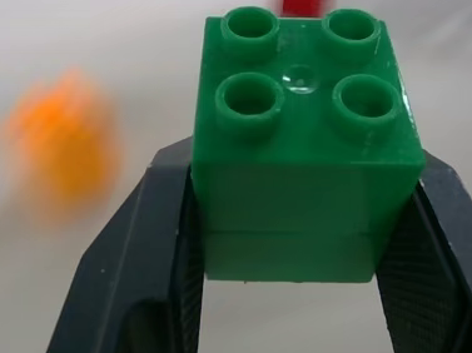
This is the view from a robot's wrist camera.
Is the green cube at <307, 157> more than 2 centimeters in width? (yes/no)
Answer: yes
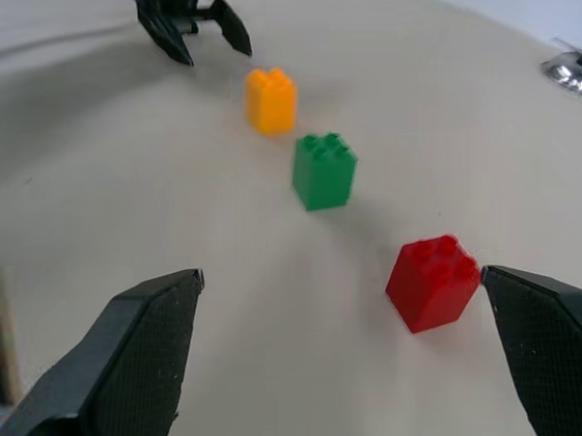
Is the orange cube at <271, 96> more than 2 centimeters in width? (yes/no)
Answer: yes
